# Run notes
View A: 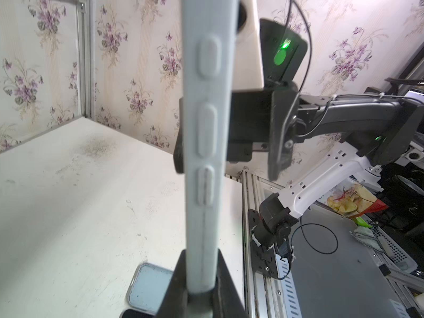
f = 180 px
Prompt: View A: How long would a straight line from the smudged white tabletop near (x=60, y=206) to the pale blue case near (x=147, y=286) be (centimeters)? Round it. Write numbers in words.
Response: twenty-seven centimetres

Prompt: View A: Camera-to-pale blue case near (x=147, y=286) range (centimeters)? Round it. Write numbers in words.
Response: thirty-five centimetres

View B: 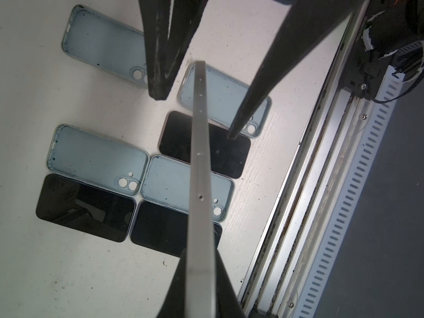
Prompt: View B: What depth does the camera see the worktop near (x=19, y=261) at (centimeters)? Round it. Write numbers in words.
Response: twenty-seven centimetres

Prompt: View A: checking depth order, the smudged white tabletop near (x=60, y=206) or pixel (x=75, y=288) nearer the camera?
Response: pixel (x=75, y=288)

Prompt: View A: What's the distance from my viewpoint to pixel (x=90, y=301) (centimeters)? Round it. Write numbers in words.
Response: thirty centimetres

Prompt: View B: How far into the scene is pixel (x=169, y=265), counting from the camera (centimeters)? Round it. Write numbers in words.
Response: thirty-one centimetres

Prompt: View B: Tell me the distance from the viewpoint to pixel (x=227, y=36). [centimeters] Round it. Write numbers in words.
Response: thirty centimetres

